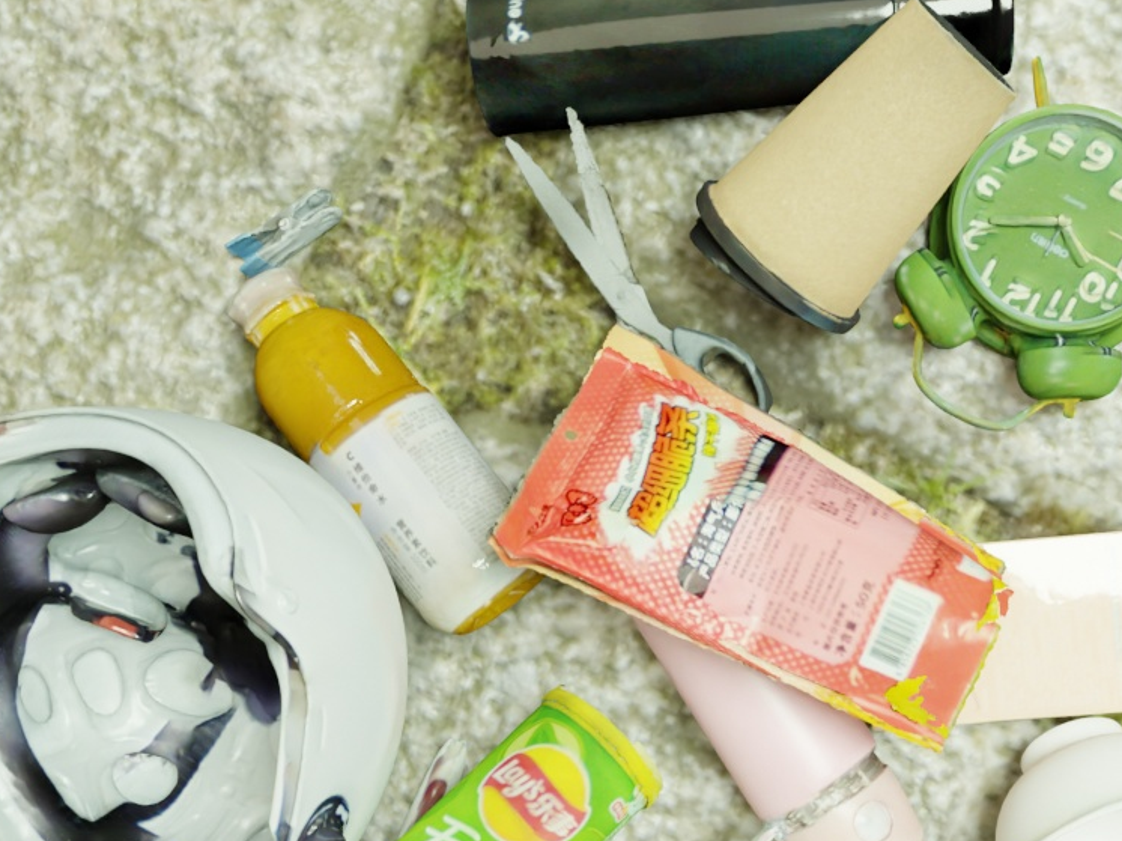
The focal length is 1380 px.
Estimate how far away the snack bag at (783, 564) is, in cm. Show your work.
Edge pixels: (546, 438), (986, 658)
Physical span: about 20.9 cm
Apparent span = sqrt((986 - 546)^2 + (658 - 438)^2) = 492 px
Depth = focal length * physical span / apparent span = 1380 * 20.9 / 492 = 58.6 cm
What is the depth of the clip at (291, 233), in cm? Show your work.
Edge pixels: (240, 271), (342, 210)
Physical span: about 5.8 cm
Apparent span = sqrt((342 - 240)^2 + (271 - 210)^2) = 119 px
Depth = focal length * physical span / apparent span = 1380 * 5.8 / 119 = 67.3 cm
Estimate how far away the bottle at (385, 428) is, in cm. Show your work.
Edge pixels: (253, 275), (507, 608)
Physical span: about 19.6 cm
Apparent span = sqrt((507 - 253)^2 + (608 - 275)^2) = 419 px
Depth = focal length * physical span / apparent span = 1380 * 19.6 / 419 = 64.6 cm
